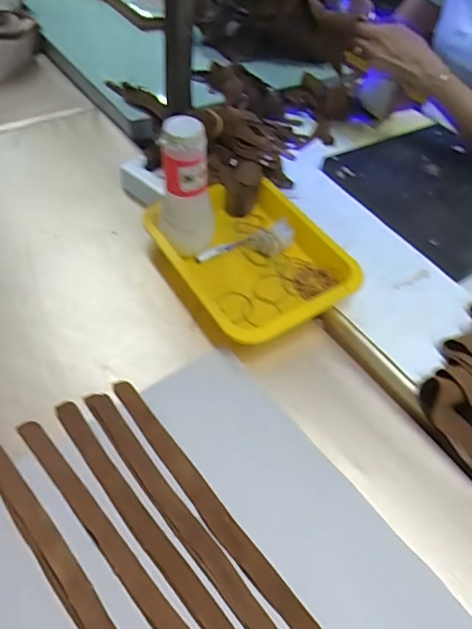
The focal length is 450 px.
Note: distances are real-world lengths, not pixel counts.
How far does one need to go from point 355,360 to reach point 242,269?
0.18 m

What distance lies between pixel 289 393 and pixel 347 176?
0.40 metres

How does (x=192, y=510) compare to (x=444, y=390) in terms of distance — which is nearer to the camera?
(x=192, y=510)

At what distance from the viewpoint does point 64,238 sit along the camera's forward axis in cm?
60.3

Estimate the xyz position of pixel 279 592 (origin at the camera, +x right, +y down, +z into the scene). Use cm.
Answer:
(3.5, 22.5, 36.7)

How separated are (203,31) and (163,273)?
0.67m

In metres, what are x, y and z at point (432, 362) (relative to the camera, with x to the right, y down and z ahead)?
(0.227, 0.055, 0.526)

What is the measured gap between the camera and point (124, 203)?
64.5cm

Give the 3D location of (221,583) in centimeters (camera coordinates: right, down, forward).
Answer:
(-1.2, 21.9, 36.9)

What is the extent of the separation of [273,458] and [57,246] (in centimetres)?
38.3

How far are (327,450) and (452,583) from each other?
150 mm

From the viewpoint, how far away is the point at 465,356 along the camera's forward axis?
0.53 meters

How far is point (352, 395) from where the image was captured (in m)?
0.50

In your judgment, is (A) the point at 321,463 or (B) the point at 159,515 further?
(A) the point at 321,463

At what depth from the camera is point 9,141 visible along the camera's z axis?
745 mm

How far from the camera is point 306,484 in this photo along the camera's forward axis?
44.1cm

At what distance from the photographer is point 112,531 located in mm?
389

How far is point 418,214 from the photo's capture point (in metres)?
0.67

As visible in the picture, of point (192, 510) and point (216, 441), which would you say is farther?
point (216, 441)

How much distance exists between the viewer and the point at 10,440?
42.9 centimetres

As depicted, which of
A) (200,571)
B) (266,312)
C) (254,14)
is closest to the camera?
(200,571)

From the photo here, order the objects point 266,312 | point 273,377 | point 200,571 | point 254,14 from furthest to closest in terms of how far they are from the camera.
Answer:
point 254,14 > point 266,312 > point 273,377 > point 200,571

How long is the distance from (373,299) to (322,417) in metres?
0.19
